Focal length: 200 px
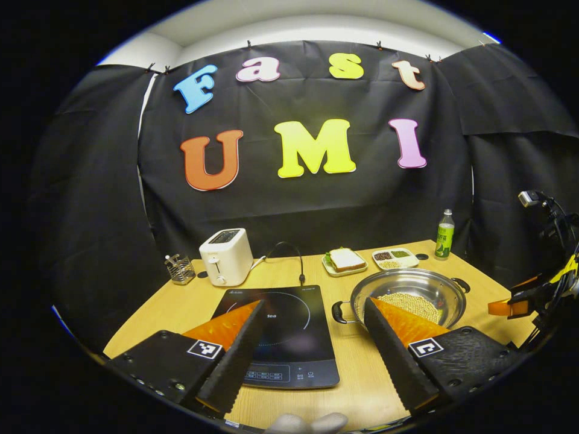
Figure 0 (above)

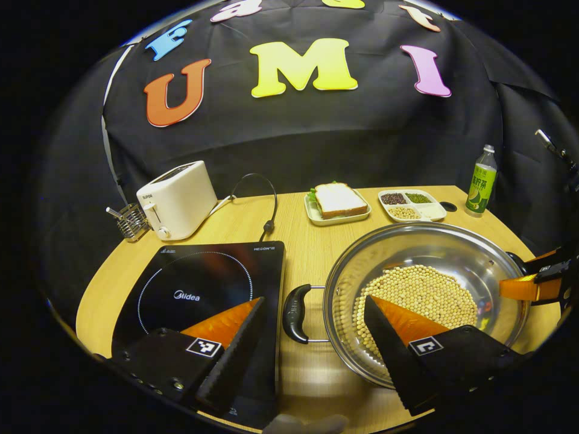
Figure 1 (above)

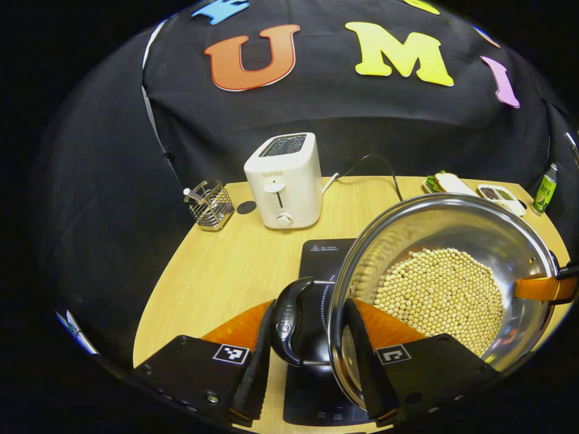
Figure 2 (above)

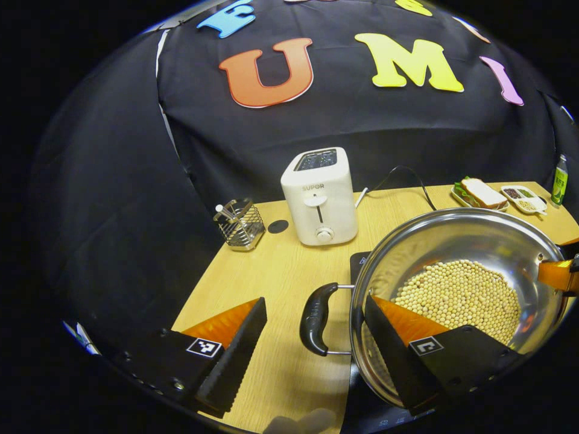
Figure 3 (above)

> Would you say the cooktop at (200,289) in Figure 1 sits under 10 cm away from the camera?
nope
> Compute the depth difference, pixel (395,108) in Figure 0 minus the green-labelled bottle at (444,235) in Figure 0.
~22.4 cm
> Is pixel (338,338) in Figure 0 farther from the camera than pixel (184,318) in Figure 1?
yep
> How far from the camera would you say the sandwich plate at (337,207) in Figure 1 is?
~39.0 cm
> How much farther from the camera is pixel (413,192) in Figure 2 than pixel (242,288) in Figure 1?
19.7 cm
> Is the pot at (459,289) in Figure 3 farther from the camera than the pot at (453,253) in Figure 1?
nope
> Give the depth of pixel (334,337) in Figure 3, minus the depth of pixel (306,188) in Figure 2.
-13.6 cm
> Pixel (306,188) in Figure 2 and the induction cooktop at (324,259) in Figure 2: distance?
~14.5 cm
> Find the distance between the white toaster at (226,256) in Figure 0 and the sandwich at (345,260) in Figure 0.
~38.5 cm
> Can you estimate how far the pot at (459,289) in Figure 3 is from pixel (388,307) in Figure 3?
~13.2 cm
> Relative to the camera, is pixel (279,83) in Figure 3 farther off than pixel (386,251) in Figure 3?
yep
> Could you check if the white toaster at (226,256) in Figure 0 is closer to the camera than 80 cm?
yep
